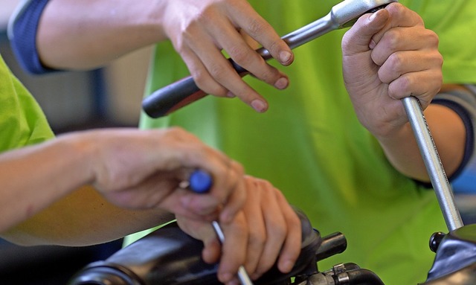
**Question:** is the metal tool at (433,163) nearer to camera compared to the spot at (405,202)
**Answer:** Yep

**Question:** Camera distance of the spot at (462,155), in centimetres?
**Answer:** 137

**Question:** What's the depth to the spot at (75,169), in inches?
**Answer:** 35

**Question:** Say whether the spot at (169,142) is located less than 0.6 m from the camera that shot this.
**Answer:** Nope

